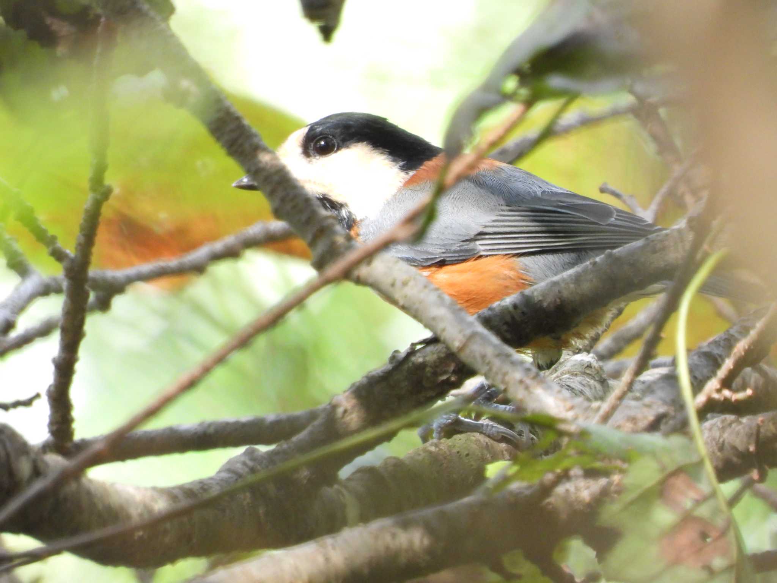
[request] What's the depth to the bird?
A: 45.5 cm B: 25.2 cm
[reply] B: 25.2 cm
